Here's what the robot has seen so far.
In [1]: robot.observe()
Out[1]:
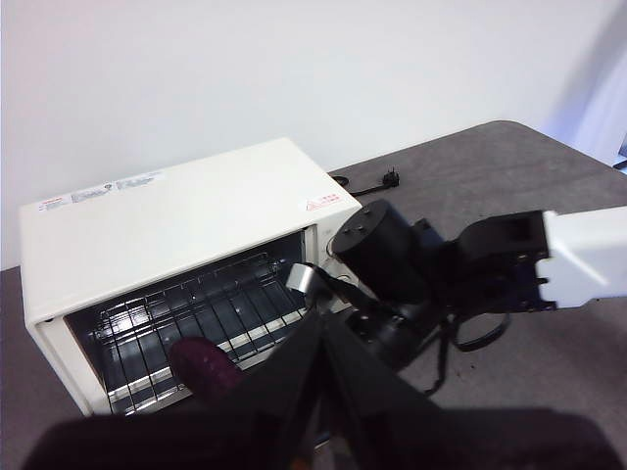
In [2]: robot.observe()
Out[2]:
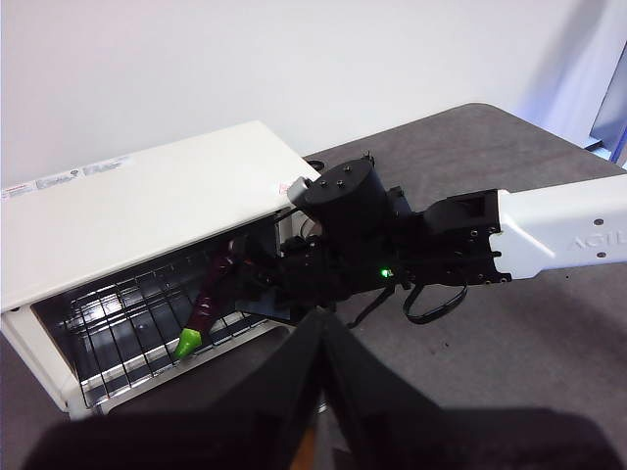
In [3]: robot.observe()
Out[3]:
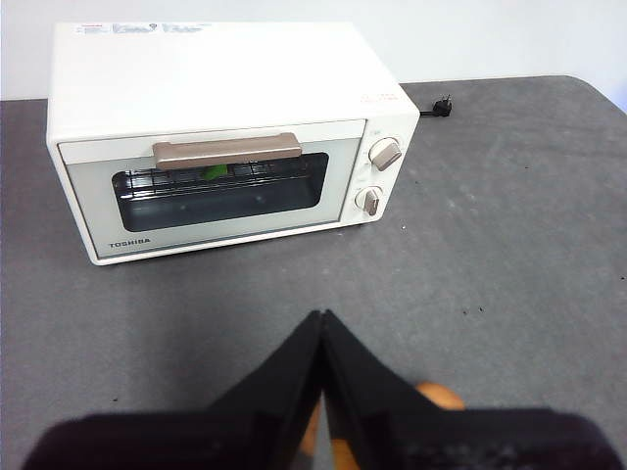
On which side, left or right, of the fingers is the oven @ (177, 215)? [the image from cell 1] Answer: left
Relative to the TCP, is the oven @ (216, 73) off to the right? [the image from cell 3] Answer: no
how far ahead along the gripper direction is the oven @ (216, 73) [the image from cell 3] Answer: 39.3 cm
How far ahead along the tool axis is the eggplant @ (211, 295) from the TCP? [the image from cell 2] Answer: 35.6 cm
